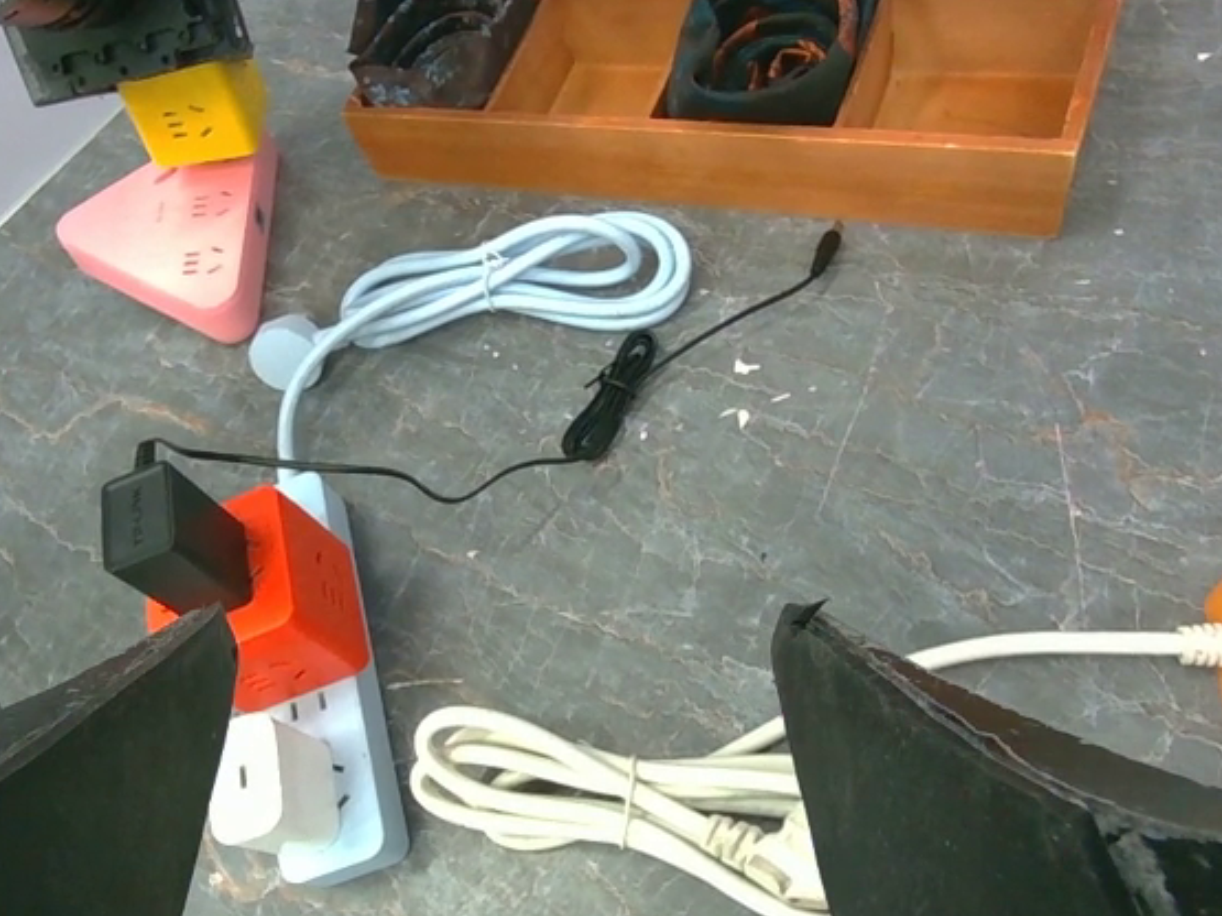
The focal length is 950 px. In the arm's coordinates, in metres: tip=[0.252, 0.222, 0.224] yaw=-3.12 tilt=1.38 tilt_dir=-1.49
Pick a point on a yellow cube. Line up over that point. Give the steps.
Yellow cube: pixel (194, 106)
Where the gripper would land: (692, 831)
Error right in the picture: about -0.219 m
Error up in the picture: about 0.368 m
Picture right, in the arm's axes = (cos(yaw), sin(yaw)) = (cos(-3.12), sin(-3.12)) = (-1.000, -0.022)
Picture up, in the arm's axes = (-sin(yaw), cos(yaw)) = (0.022, -1.000)
Move = error right * picture right + error up * picture up = -0.219 * (-1.000, -0.022) + 0.368 * (0.022, -1.000) = (0.227, -0.363) m
New position = tip + move = (0.252, 0.222) + (0.227, -0.363) = (0.479, -0.141) m
Distance to move = sqrt(0.227^2 + (-0.363)^2) = 0.428 m
Already lined up (within 0.02 m)? 0.428 >= 0.02, so no
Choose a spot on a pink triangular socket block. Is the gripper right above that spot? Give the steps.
Pink triangular socket block: pixel (175, 232)
Where the gripper would land: (692, 831)
Error right in the picture: about -0.252 m
Error up in the picture: about 0.328 m
Picture right, in the arm's axes = (cos(yaw), sin(yaw)) = (cos(-3.12), sin(-3.12)) = (-1.000, -0.022)
Picture up, in the arm's axes = (-sin(yaw), cos(yaw)) = (0.022, -1.000)
Move = error right * picture right + error up * picture up = -0.252 * (-1.000, -0.022) + 0.328 * (0.022, -1.000) = (0.259, -0.322) m
New position = tip + move = (0.252, 0.222) + (0.259, -0.322) = (0.511, -0.100) m
Distance to move = sqrt(0.259^2 + (-0.322)^2) = 0.413 m
Lined up (within 0.02 m)? 0.413 >= 0.02, so no
